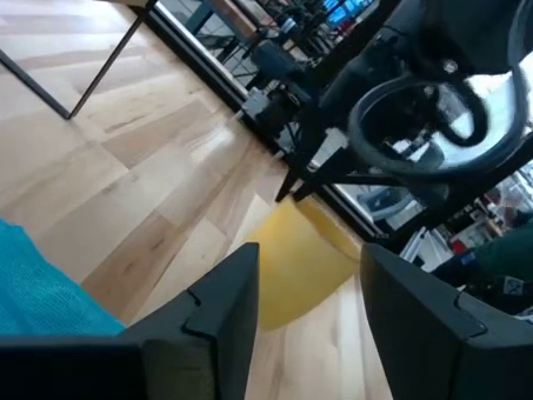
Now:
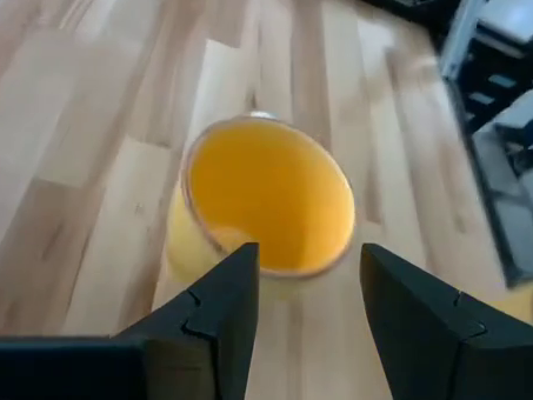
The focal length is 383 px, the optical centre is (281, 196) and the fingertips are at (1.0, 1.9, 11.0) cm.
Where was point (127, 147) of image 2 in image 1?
[203, 223]
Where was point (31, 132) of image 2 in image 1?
[159, 187]
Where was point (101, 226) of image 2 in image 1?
[179, 258]
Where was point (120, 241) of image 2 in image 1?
[189, 269]
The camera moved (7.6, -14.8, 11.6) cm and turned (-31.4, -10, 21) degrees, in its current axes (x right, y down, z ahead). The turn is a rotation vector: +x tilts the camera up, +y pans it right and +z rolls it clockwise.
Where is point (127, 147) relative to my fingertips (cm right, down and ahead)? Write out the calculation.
Same point in image 1: (203, 223)
Lens distortion: small
Without the rotation = (203, 223) rotated by (31.4, 10, -21) degrees = (241, 22)
Disparity in y = 22 - 147 = -125 px
Pixels from centre = 22 - 196 = -174 px
Depth = (focal length * move down - pixels from centre * move ahead) / disparity = (383 * (-14.8) - (-174) * 11.6) / (-125) = (-5668.4 - (-2018.4)) / (-125) = -3650 / (-125) = 29.2 cm
Right of the camera = (x - centre x) * depth / focal length = (127 - 281) * 29.2 / 383 = -11.7 cm
Down from the camera = (y - centre y) * depth / focal length = (147 - 196) * 29.2 / 383 = -3.7 cm
Offset = (right, down, depth) - fingertips = (-11.7, -3.7, 29.2) - (1.0, 1.9, 11.0) = (-12.7, -5.6, 18.2) cm
Would closing now pinch that exact spot? no
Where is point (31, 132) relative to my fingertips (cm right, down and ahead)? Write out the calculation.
Same point in image 1: (159, 187)
Lens distortion: small
Without the rotation = (159, 187) rotated by (31.4, 10, -21) degrees = (181, 2)
Disparity in x = 181 - 31 = 150 px
Pixels from centre = 181 - 281 = -100 px
Depth = (focal length * move right - pixels from centre * move ahead) / disparity = (383 * 7.6 - (-100) * 11.6) / 150 = (2910.8 - (-1160)) / 150 = 4070.8 / 150 = 27.1 cm
Right of the camera ~ -18.0 cm
Down from the camera ~ -4.6 cm
Offset = (right, down, depth) - fingertips = (-18.0, -4.6, 27.1) - (1.0, 1.9, 11.0) = (-19.0, -6.5, 16.1) cm
Would closing now pinch that exact spot? no
